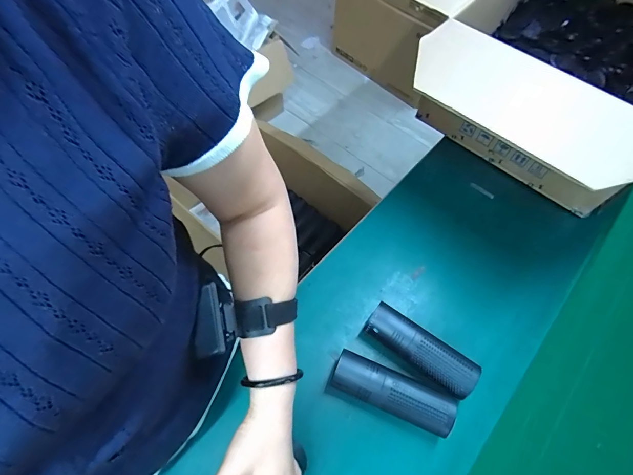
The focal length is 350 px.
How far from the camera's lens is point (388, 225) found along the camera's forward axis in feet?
2.10

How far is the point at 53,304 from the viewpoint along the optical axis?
150 mm

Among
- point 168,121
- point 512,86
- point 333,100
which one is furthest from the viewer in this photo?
point 333,100

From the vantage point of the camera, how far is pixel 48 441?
167 mm

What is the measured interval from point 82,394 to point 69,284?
59 millimetres

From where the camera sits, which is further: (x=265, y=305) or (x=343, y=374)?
(x=343, y=374)

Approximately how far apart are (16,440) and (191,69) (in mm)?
203

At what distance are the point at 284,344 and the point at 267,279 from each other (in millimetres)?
66

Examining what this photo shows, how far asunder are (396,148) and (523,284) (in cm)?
116.5

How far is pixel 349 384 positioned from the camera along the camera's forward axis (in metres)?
0.47

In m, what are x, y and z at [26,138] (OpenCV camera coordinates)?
(-0.115, -0.039, 0.137)

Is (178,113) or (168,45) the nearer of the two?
(168,45)

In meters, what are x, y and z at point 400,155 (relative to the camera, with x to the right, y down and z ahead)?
(0.394, -0.386, 1.623)

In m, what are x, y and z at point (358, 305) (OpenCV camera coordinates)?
(0.068, 0.110, 0.559)

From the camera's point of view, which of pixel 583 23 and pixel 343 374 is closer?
pixel 343 374

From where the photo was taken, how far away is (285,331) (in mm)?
336

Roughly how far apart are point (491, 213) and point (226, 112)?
59.7 centimetres

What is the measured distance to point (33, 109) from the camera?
136 millimetres

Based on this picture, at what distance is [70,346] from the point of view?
15.8 centimetres

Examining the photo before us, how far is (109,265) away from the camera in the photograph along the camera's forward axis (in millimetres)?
166

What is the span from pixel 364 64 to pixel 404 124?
18.18 inches

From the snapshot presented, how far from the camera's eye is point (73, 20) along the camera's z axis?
13.9 centimetres

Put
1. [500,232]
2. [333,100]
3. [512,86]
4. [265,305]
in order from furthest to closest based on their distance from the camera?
[333,100], [500,232], [512,86], [265,305]
